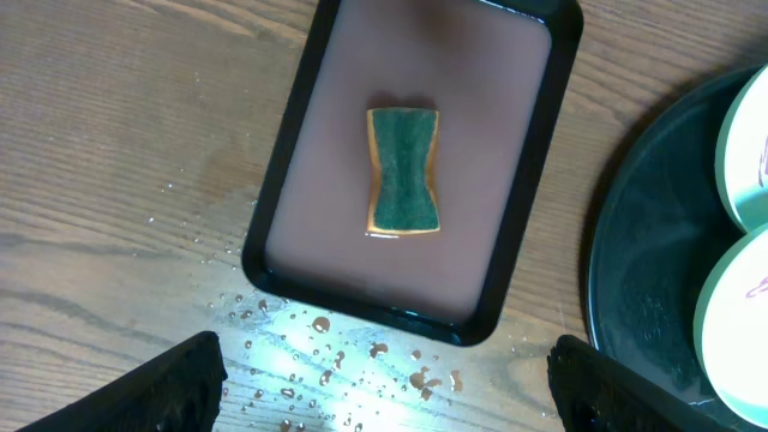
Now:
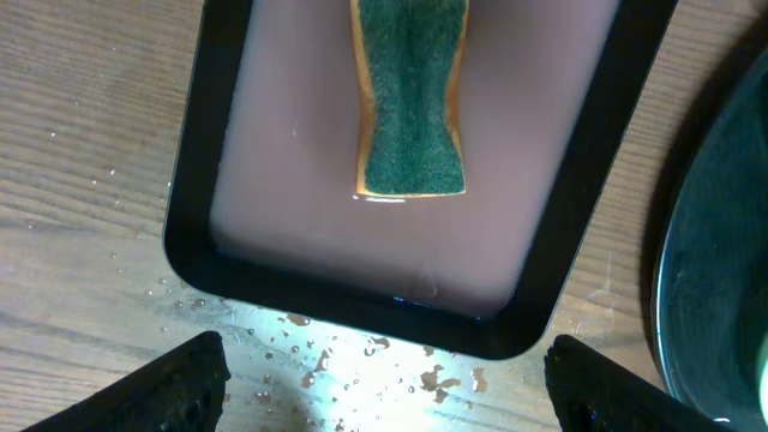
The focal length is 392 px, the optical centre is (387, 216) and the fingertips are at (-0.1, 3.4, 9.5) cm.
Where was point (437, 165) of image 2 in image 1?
[420, 210]
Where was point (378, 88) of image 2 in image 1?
[383, 162]
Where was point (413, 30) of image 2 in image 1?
[405, 129]
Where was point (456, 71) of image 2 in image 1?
[432, 153]
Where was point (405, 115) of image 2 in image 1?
[400, 179]
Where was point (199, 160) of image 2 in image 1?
[266, 206]
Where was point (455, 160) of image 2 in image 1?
[432, 207]
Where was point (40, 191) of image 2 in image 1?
[146, 228]
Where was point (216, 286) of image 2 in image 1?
[271, 290]
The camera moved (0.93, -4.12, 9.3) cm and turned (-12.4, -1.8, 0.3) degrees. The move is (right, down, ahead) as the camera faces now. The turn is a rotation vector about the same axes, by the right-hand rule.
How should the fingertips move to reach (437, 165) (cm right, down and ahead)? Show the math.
In image 1: (420, 210)
Lens distortion: small
Corrected for the turn = (420, 210) rotated by (12.4, 1.8, -0.3) degrees = (433, 123)
Parallax in y = 123 - 165 = -42 px
Pixels from centre = 123 - 216 = -93 px
Depth = (focal length * move down - pixels from centre * move ahead) / parallax = (392 * (-4.12) - (-93) * 9.3) / (-42) = (-1615.04 - (-864.9)) / (-42) = -750.14 / (-42) = 17.9 cm
Right of the camera = (x - centre x) * depth / focal length = (437 - 387) * 17.9 / 392 = 2.3 cm
Down from the camera = (y - centre y) * depth / focal length = (165 - 216) * 17.9 / 392 = -2.3 cm
From the fingertips = (right, down, depth) - fingertips = (2.3, -2.3, 17.9) - (-0.1, 3.4, 9.5) = (2.4, -5.7, 8.4) cm
Would the fingertips close on that exact spot? no
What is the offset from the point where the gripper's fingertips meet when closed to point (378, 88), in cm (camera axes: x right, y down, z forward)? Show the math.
In image 1: (383, 162)
Lens distortion: small
Corrected for the turn = (383, 162) rotated by (12.4, 1.8, -0.3) degrees = (395, 71)
Parallax in x = 395 - 378 = 17 px
Pixels from centre = 395 - 387 = 8 px
Depth = (focal length * move right - pixels from centre * move ahead) / parallax = (392 * 0.93 - 8 * 9.3) / 17 = (364.56 - 74.4) / 17 = 290.16 / 17 = 17.1 cm
Right of the camera = (x - centre x) * depth / focal length = (378 - 387) * 17.1 / 392 = -0.4 cm
Down from the camera = (y - centre y) * depth / focal length = (88 - 216) * 17.1 / 392 = -5.6 cm
From the fingertips = (right, down, depth) - fingertips = (-0.4, -5.6, 17.1) - (-0.1, 3.4, 9.5) = (-0.3, -9.0, 7.6) cm
Would the fingertips close on that exact spot? no
